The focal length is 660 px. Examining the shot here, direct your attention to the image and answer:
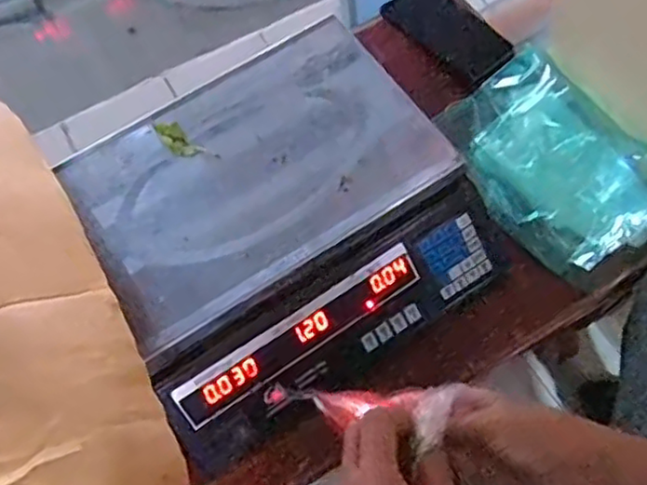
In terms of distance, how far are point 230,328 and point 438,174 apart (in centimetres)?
22.7

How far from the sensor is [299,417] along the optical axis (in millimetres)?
581

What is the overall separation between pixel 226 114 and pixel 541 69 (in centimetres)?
34.4

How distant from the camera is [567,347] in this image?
0.978m

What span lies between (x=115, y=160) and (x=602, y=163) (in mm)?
468

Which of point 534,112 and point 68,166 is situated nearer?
point 68,166

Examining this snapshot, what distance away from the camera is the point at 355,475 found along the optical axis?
0.371 m

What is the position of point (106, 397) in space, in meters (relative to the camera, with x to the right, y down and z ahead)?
(-0.141, 0.101, 0.441)

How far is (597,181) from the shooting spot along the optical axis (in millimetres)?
638

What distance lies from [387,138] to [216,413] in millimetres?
286

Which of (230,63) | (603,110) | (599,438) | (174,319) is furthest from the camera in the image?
(230,63)

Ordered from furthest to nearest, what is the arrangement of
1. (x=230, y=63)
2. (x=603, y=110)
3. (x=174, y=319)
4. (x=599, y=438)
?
(x=230, y=63)
(x=603, y=110)
(x=174, y=319)
(x=599, y=438)

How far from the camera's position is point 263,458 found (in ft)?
1.908

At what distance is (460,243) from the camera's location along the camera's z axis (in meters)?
0.611

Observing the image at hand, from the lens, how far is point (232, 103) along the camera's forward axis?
2.122ft

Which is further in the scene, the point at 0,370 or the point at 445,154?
the point at 445,154

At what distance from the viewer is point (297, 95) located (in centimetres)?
63.2

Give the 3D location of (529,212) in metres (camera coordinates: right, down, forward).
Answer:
(0.209, -0.030, 0.660)

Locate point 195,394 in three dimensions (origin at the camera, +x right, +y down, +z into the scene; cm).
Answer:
(-10.7, 12.8, 56.7)

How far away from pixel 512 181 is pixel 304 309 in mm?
262

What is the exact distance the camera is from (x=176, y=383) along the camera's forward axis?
0.558m

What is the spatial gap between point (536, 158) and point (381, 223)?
7.89 inches

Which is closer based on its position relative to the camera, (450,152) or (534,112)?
(450,152)
